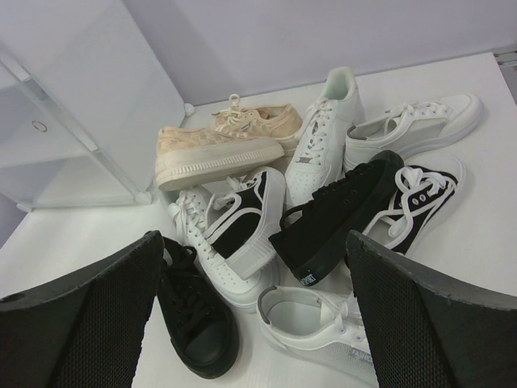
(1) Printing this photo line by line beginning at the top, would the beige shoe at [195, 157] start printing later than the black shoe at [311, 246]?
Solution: no
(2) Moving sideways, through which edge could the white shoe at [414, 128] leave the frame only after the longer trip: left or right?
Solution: left
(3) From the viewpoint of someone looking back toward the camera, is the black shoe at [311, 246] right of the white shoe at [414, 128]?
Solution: yes
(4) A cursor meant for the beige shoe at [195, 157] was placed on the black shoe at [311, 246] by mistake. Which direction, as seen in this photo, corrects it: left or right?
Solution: left
